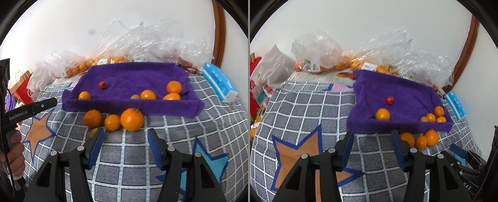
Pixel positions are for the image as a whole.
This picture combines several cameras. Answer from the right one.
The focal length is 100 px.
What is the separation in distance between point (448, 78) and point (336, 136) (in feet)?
2.094

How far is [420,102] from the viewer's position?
1.067 ft

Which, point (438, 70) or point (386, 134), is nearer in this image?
point (386, 134)

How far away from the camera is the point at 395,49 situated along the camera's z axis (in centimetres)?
34.8

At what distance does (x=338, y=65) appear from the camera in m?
0.323

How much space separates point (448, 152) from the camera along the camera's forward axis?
0.410ft

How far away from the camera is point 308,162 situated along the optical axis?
5.5 centimetres

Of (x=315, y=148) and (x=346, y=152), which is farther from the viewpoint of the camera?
(x=315, y=148)

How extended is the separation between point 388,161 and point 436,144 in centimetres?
16.5

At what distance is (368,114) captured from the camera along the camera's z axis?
179mm

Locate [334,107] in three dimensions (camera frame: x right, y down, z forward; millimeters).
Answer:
(-91, -1, 215)

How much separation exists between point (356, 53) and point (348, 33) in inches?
4.66

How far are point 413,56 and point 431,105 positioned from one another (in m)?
0.221

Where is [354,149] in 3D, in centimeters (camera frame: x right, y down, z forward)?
(-3.2, 7.6, 16.1)

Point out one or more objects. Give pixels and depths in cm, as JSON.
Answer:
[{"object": "purple towel", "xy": [405, 90], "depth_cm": 35.1}]

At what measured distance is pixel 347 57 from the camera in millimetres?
358

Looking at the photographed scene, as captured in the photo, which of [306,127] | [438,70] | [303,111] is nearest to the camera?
[306,127]

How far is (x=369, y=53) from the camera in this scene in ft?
1.106
